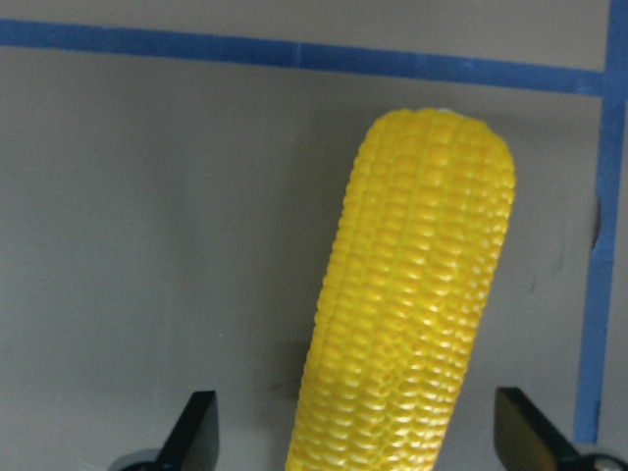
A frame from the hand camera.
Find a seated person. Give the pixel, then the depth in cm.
I don't see the seated person anywhere in the frame.
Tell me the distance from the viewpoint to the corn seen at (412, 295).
The estimated depth of the corn seen at (412, 295) from the camera is 12.4 centimetres.
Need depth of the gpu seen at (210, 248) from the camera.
I can't spot any gpu.
